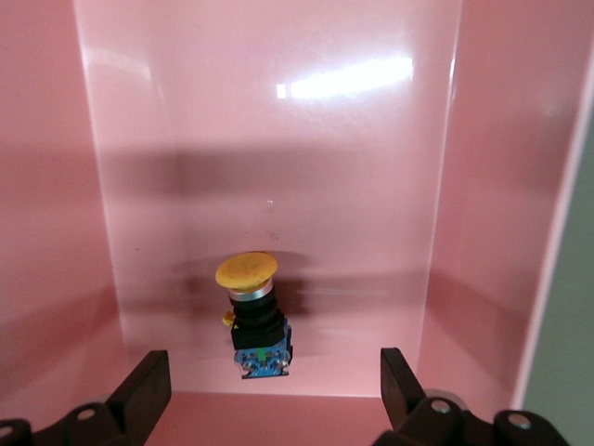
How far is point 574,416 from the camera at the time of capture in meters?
0.277

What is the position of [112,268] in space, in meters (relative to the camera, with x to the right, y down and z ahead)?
(-0.132, 0.031, 0.253)

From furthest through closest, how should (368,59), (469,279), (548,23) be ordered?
(368,59) > (469,279) > (548,23)

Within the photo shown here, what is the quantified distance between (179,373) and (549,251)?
0.259 m

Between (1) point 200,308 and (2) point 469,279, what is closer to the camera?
(2) point 469,279

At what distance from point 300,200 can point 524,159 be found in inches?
5.05

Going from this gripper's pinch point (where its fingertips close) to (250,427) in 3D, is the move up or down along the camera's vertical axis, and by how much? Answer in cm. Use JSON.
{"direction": "down", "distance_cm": 8.6}

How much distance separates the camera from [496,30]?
0.526 ft

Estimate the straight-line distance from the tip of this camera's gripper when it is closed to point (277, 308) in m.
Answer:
0.073

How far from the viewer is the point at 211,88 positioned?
0.214 meters

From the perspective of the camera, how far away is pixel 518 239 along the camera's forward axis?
14.5cm

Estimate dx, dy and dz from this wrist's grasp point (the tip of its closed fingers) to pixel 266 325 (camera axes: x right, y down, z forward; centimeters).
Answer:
(-1.0, 0.5, 6.7)

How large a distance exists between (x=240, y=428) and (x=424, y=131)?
9.34 inches

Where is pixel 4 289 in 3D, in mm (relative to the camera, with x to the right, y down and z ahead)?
(-145, 32, 175)

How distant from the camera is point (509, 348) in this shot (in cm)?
15.1

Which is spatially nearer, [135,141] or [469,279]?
[469,279]

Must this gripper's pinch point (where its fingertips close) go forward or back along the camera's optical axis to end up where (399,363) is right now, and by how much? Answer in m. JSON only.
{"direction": "back", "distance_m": 0.030}

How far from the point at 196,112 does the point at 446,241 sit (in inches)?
6.63

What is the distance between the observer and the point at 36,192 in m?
0.191

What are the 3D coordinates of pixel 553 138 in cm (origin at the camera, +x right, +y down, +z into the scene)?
(9.1, -3.0, 12.7)

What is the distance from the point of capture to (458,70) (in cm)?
19.6

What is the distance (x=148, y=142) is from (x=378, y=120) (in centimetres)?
14.3

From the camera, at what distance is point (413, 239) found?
0.237 meters

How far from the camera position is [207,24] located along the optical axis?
204 mm

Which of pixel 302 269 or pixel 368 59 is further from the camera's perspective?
pixel 302 269

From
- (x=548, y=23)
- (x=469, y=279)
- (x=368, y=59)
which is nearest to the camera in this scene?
(x=548, y=23)

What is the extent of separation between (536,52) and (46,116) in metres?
0.235
